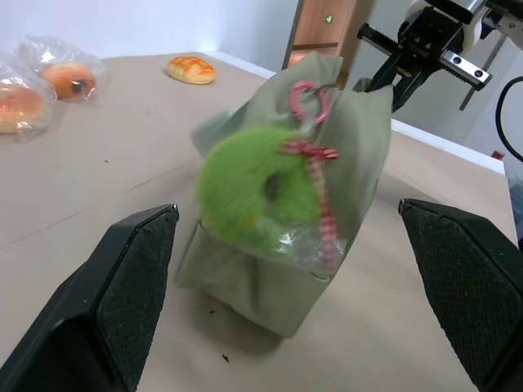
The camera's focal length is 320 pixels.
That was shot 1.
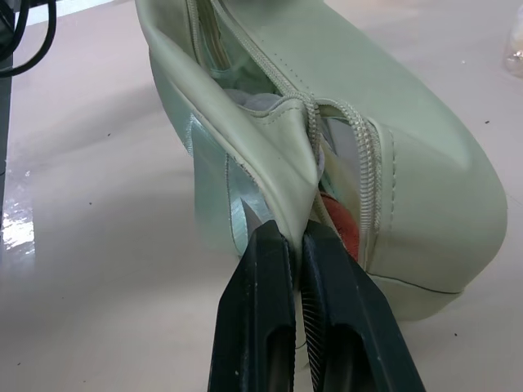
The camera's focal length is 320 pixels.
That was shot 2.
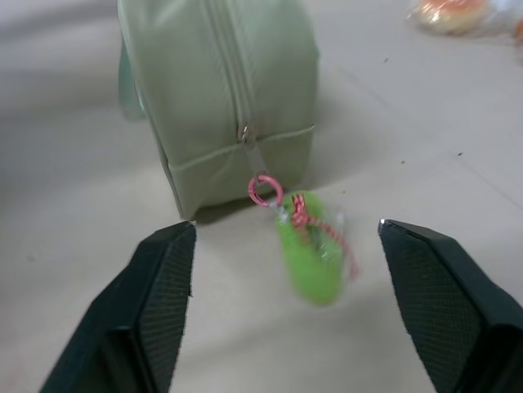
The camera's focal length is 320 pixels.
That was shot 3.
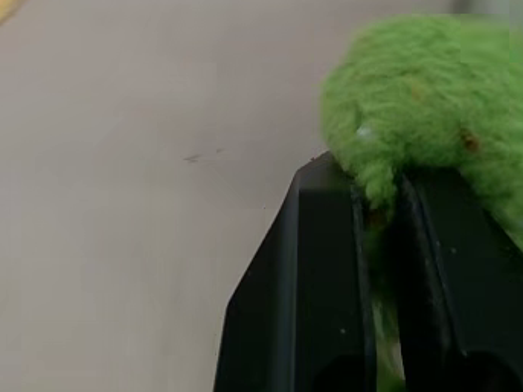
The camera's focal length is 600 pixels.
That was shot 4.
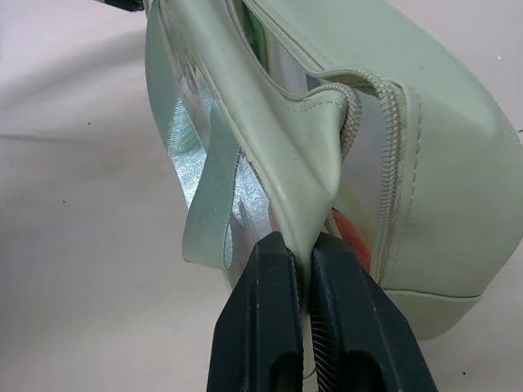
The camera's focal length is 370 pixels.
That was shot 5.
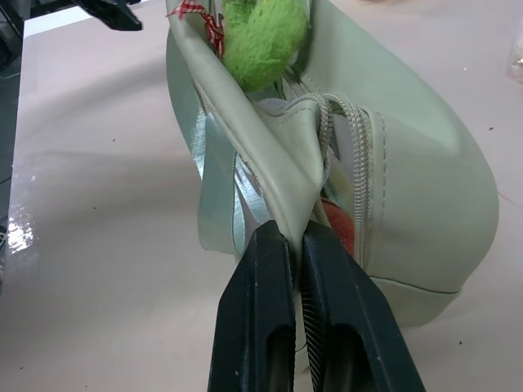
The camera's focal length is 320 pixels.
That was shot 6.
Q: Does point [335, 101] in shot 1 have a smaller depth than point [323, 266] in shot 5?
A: no
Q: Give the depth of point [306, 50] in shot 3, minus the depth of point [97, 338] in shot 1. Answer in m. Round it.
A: 0.11 m
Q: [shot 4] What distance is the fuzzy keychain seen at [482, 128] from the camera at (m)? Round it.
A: around 0.08 m
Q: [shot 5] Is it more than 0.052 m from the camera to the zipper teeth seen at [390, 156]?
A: yes
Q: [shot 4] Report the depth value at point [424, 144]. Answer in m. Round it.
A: around 0.08 m
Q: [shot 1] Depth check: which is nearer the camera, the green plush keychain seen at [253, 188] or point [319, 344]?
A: the green plush keychain seen at [253, 188]
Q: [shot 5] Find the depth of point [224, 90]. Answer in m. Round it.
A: around 0.11 m
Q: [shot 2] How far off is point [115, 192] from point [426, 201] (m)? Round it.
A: around 0.26 m
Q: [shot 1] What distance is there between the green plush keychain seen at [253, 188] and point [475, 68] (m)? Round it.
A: around 0.25 m
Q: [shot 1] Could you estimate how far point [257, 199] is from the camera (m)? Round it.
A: around 0.14 m
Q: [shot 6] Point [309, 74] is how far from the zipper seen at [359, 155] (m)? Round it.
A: around 0.08 m
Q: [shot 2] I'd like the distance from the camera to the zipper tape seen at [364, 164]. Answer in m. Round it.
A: around 0.09 m
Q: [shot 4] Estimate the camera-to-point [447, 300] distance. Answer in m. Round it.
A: around 0.06 m
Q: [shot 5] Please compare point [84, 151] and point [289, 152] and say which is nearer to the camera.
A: point [289, 152]
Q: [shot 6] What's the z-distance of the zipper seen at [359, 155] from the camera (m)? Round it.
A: around 0.09 m
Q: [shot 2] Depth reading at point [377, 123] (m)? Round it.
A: around 0.09 m
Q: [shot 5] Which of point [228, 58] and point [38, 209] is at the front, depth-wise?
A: point [228, 58]
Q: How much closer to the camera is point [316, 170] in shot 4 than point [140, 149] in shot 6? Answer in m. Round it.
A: 0.25 m
